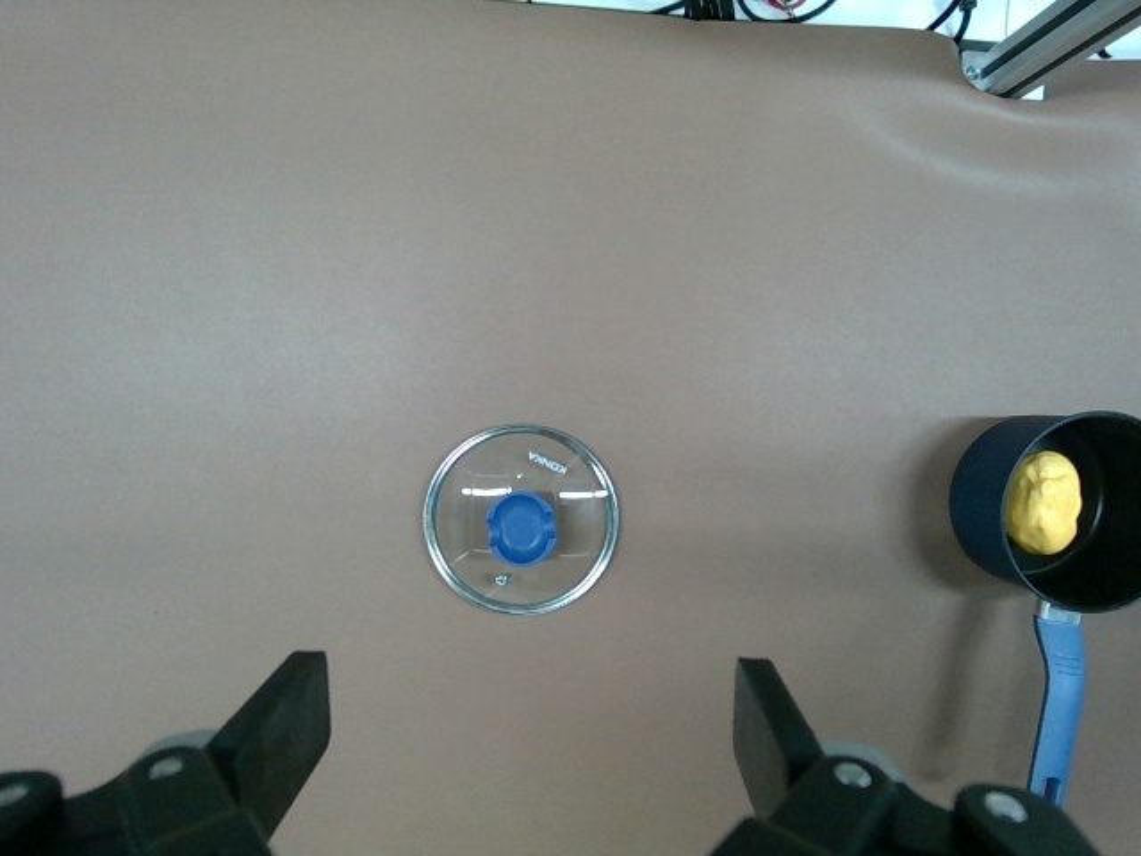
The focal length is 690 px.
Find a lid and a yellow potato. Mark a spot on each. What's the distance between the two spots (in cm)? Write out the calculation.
Lid: at (521, 509), depth ~ 56.9 cm
Yellow potato: at (1043, 498), depth ~ 59.5 cm
Difference across the image ~ 45.1 cm
Depth difference = 59.5 - 56.9 = 2.6 cm
Straight-line distance = sqrt(difference across the image**2 + depth difference**2) = sqrt(45.1**2 + 2.6**2) = 45.2 cm
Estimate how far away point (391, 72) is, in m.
0.600
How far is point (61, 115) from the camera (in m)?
0.582
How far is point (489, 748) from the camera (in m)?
0.628
